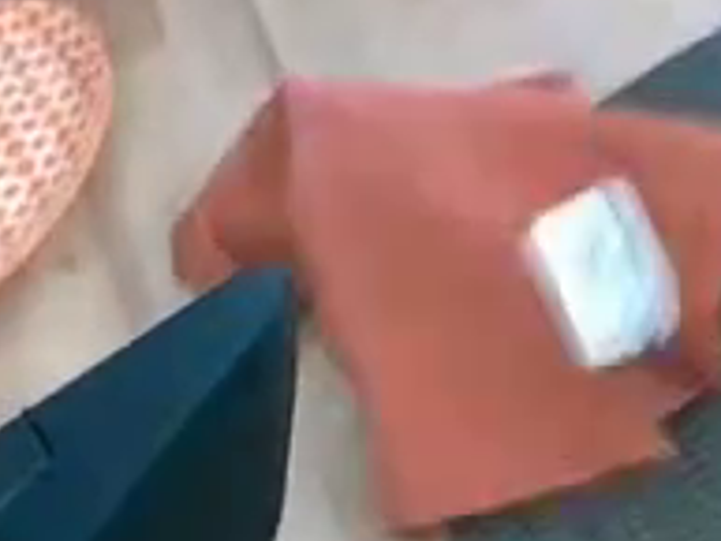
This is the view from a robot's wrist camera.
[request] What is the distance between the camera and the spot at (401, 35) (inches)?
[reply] The depth is 21.6 inches.
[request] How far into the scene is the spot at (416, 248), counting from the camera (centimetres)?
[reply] 42.4 centimetres, roughly.
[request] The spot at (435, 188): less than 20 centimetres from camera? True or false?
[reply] False.
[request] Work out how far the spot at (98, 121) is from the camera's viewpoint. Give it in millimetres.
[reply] Somewhere near 570 millimetres.
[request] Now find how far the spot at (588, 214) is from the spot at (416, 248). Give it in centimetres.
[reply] Roughly 6.3 centimetres in a straight line.
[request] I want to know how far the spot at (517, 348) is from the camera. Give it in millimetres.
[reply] About 406 millimetres from the camera.
